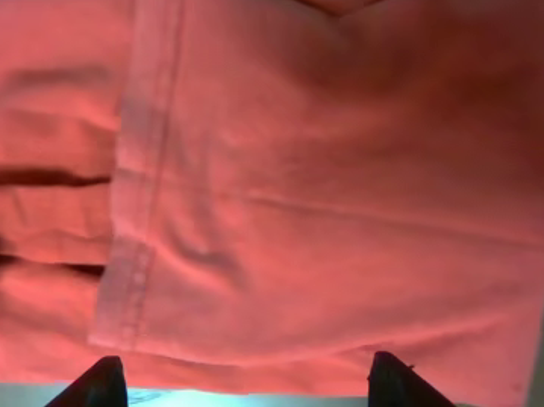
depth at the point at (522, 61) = 22.0 centimetres.
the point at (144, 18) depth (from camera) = 20.6 centimetres.
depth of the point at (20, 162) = 21.6 centimetres.
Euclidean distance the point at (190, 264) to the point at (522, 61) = 16.9 centimetres.
